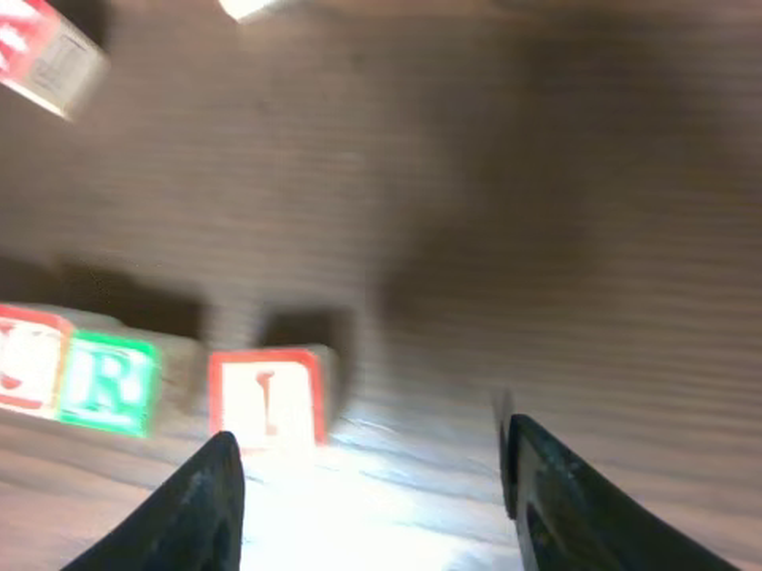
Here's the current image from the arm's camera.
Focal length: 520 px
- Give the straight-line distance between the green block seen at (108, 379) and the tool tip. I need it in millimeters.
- roughly 93 millimetres
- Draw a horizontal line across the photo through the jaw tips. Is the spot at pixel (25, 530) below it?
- yes
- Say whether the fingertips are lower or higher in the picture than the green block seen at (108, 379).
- lower
